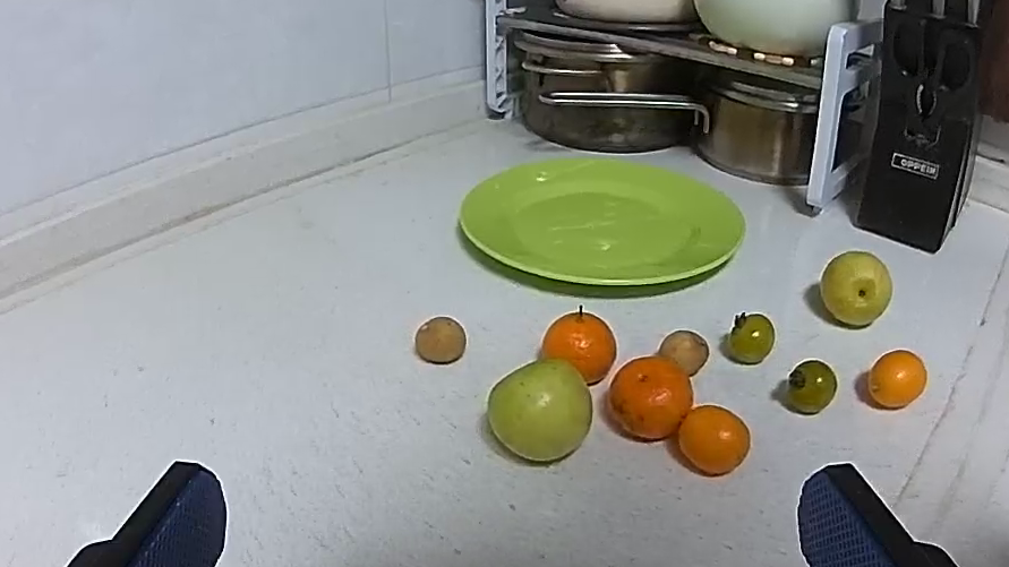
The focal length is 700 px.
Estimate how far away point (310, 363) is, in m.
0.403
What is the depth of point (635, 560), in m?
0.279
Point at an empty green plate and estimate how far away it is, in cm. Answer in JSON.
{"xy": [603, 222], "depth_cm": 55.8}
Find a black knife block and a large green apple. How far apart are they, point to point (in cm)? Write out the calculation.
Black knife block: at (917, 126), depth ≈ 49.5 cm
Large green apple: at (540, 409), depth ≈ 31.4 cm
Difference in the image plane ≈ 36.8 cm
Depth difference = 49.5 − 31.4 = 18.1 cm
Straight-line distance = √(difference in the image plane² + depth difference²) = √(36.8² + 18.1²) = 41.0 cm
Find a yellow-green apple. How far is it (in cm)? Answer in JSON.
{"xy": [855, 288], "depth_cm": 41.0}
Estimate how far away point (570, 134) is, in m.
0.719
